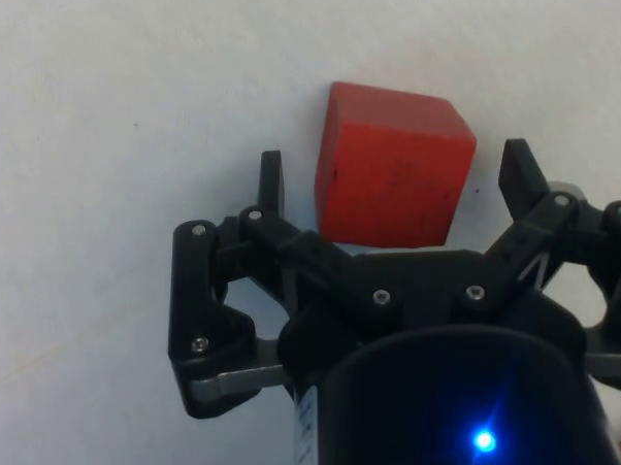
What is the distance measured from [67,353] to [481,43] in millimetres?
236

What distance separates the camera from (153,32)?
0.803 feet

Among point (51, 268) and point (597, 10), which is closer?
point (597, 10)

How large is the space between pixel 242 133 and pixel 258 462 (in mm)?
191

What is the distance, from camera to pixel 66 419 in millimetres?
323

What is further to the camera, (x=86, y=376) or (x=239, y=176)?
(x=86, y=376)

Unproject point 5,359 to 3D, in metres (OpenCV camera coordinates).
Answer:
(-0.146, 0.061, 0.304)

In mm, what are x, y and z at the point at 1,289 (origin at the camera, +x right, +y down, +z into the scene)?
(-139, 26, 287)

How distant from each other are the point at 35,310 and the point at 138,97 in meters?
0.114

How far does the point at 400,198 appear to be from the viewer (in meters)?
0.227

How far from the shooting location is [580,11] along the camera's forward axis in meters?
0.257

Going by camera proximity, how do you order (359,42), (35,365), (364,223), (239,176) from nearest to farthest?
1. (364,223)
2. (359,42)
3. (239,176)
4. (35,365)

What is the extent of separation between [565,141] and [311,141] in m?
0.114

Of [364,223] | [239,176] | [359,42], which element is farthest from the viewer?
[239,176]

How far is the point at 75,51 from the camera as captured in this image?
245mm

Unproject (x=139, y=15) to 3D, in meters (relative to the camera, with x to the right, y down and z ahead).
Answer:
(-0.065, -0.082, 0.242)

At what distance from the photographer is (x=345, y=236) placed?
0.772 feet

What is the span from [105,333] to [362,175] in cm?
15.8

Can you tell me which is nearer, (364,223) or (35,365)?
(364,223)

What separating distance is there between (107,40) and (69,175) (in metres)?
0.059

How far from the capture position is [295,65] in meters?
0.255

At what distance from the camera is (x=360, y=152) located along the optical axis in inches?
8.56

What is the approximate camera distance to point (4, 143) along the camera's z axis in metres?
0.258
